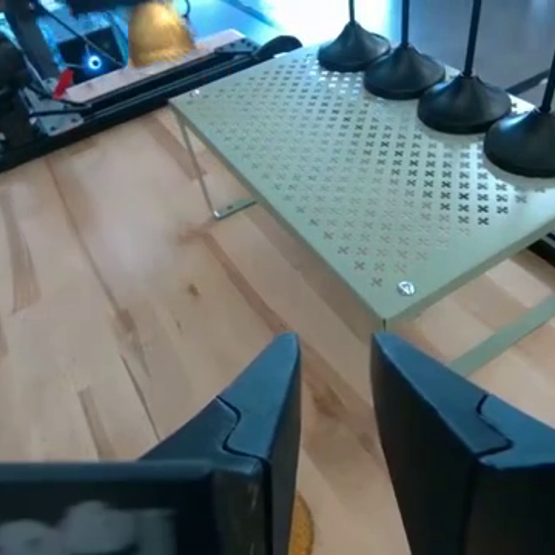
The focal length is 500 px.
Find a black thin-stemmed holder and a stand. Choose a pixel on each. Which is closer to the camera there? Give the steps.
Black thin-stemmed holder: at (538, 145), depth ≈ 31.6 cm
Stand: at (404, 71), depth ≈ 40.4 cm
Depths: 31.6 < 40.4
Closer to the camera: black thin-stemmed holder
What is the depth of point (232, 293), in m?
0.471
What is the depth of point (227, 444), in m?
0.062
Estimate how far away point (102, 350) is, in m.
0.445
